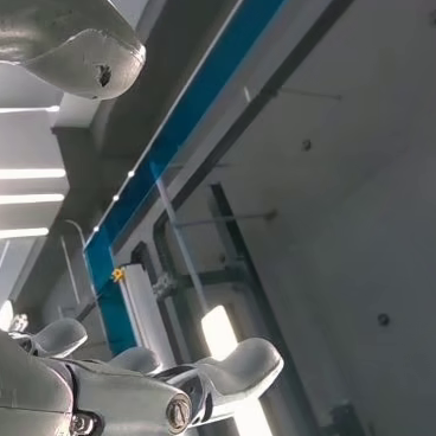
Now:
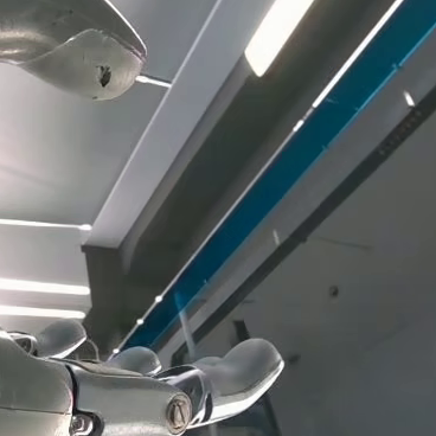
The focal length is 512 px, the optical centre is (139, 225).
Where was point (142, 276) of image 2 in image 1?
[115, 149]
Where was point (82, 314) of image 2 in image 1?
[60, 196]
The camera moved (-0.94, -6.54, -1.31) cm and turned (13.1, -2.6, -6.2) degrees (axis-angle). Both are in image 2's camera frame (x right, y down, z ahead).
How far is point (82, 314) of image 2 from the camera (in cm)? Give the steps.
In image 1: (60, 196)
Lens distortion: small
Corrected for the turn = (60, 196) rotated by (-13.1, 2.6, 6.2) degrees = (80, 306)
Disparity in y = 306 - 314 = -8 px, too small to triangulate
Estimated depth: about 399.4 cm
